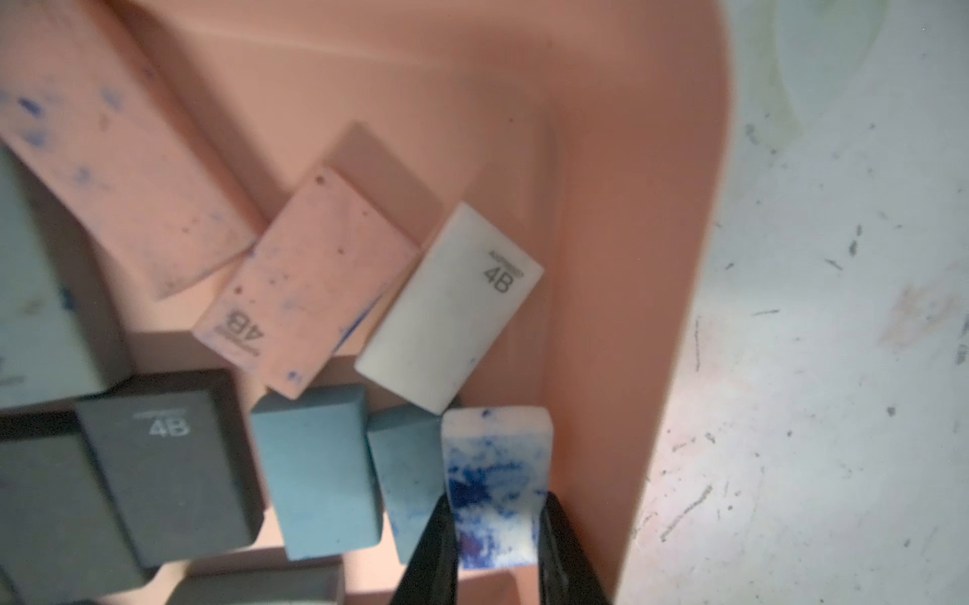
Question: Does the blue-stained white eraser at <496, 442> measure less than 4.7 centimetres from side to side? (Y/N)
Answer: Y

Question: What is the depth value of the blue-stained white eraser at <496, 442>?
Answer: 7.4 centimetres

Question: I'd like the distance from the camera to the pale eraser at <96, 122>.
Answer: 6.2 centimetres

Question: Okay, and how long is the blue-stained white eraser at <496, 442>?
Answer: 3.8 centimetres

